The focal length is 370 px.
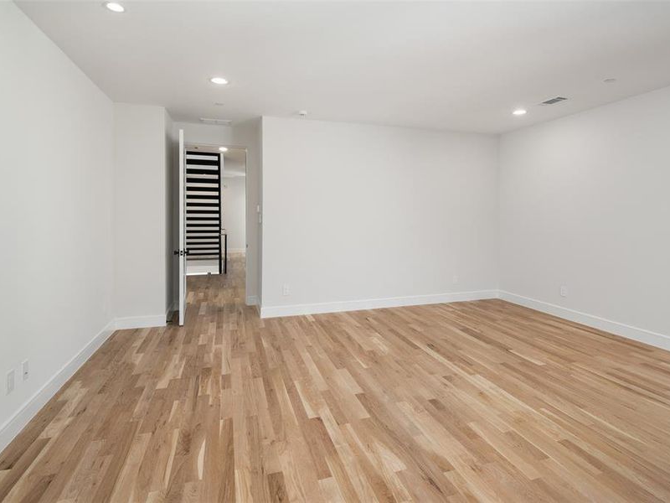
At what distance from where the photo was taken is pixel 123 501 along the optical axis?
5.53ft

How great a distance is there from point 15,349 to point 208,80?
2569mm

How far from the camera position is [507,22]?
2.34 meters

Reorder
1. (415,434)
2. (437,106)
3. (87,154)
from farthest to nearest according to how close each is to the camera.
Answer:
(437,106), (87,154), (415,434)

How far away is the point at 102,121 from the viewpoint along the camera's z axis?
3.87 m

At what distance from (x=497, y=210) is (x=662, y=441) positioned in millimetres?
4183

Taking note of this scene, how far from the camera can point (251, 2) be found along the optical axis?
2202mm

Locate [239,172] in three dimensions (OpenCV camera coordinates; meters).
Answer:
(-2.99, -2.51, 11.94)

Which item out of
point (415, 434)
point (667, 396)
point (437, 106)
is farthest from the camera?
point (437, 106)

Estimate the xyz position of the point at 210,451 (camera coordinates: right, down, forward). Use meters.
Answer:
(-0.67, 1.08, 2.05)

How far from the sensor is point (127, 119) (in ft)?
14.0

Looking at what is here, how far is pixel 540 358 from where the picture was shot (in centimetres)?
336

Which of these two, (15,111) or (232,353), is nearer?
(15,111)

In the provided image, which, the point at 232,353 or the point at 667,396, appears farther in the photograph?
the point at 232,353

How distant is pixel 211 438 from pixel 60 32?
9.30 ft

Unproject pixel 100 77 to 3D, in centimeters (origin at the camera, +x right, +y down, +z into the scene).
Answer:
(-210, -156, 343)

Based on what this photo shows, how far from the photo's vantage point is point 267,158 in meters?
4.74

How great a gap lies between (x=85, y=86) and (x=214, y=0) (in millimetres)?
1934

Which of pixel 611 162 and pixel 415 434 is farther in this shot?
pixel 611 162

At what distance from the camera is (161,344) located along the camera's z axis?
12.5 ft

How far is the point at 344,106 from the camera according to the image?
4.21 metres

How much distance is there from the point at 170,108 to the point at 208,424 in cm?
362

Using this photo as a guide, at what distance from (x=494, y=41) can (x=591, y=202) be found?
271 centimetres
